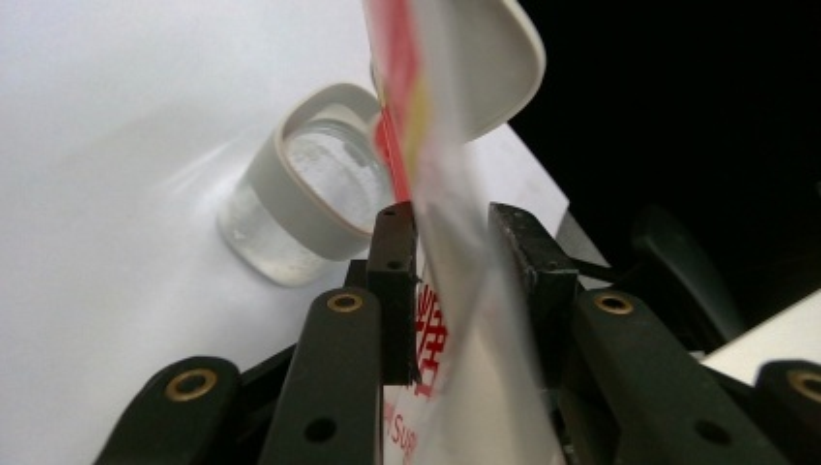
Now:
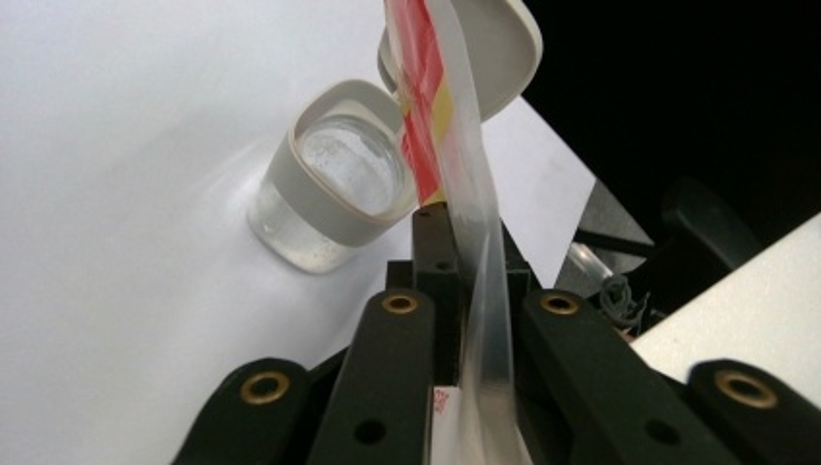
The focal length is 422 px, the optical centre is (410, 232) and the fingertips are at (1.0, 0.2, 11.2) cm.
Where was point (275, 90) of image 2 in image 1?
[255, 88]
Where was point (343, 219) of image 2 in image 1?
[324, 229]
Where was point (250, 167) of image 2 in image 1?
[223, 169]
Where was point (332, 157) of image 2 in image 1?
[312, 164]
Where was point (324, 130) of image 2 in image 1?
[308, 134]
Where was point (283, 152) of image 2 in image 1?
[267, 151]
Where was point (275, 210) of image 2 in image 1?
[250, 214]
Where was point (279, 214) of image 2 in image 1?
[254, 219]
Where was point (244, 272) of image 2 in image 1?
[210, 283]
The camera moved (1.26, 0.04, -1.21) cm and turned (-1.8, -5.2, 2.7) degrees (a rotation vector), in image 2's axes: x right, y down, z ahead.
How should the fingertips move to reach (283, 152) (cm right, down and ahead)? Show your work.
In image 1: (267, 151)
Lens distortion: small
Without the rotation = (267, 151) rotated by (1.8, 5.2, -2.7) degrees = (304, 145)
Shift in x = 304 - 283 = 21 px
Pixels from centre = 304 - 410 = -106 px
Depth = (focal length * move right - pixels from centre * move ahead) / shift = (422 * 1.26 - (-106) * (-1.21)) / 21 = (531.72 - 128.26) / 21 = 403.46 / 21 = 19.2 cm
Right of the camera = (x - centre x) * depth / focal length = (283 - 410) * 19.2 / 422 = -5.8 cm
Down from the camera = (y - centre y) * depth / focal length = (152 - 232) * 19.2 / 422 = -3.6 cm
Offset = (right, down, depth) - fingertips = (-5.8, -3.6, 19.2) - (1.0, 0.2, 11.2) = (-6.8, -3.8, 8.0) cm
Is that point where the fingertips would close? no
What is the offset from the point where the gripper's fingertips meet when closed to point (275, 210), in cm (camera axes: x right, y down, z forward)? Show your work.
In image 1: (250, 214)
Lens distortion: small
Without the rotation = (250, 214) rotated by (1.8, 5.2, -2.7) degrees = (291, 208)
Shift in x = 291 - 275 = 16 px
Pixels from centre = 291 - 410 = -119 px
Depth = (focal length * move right - pixels from centre * move ahead) / shift = (422 * 1.26 - (-119) * (-1.21)) / 16 = (531.72 - 143.99) / 16 = 387.73 / 16 = 24.2 cm
Right of the camera = (x - centre x) * depth / focal length = (275 - 410) * 24.2 / 422 = -7.7 cm
Down from the camera = (y - centre y) * depth / focal length = (210 - 232) * 24.2 / 422 = -1.3 cm
Offset = (right, down, depth) - fingertips = (-7.7, -1.3, 24.2) - (1.0, 0.2, 11.2) = (-8.7, -1.5, 13.0) cm
Is that point where the fingertips would close? no
